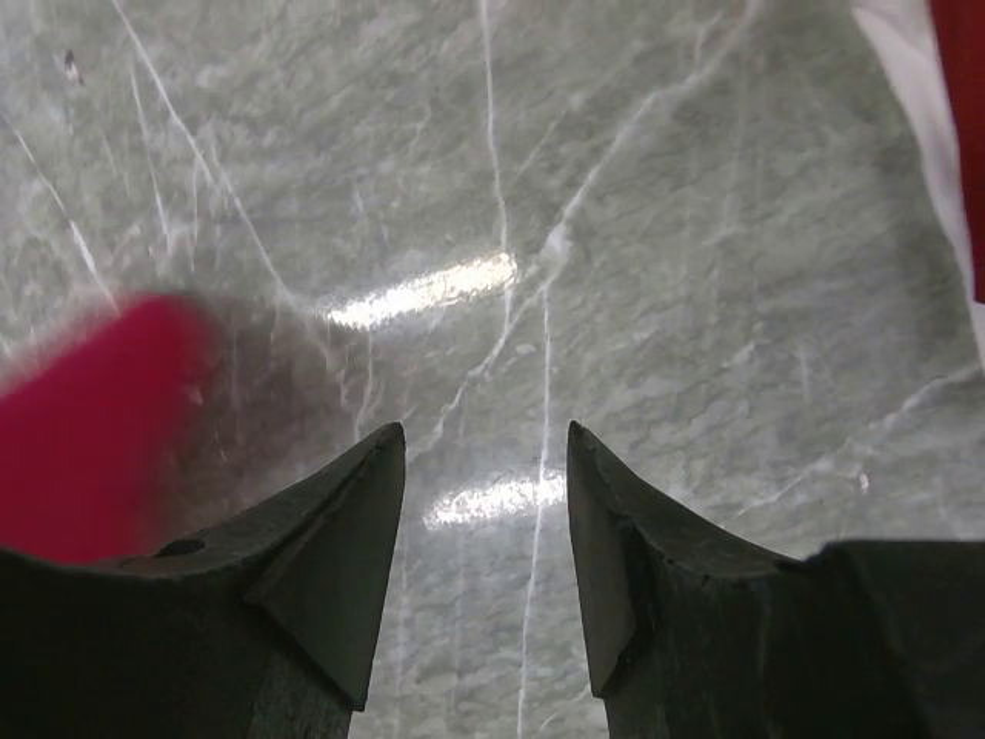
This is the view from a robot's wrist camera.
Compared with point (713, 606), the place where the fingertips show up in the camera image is higher.
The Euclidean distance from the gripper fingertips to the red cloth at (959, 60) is 22.1 cm.
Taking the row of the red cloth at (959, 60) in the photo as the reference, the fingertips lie below it.
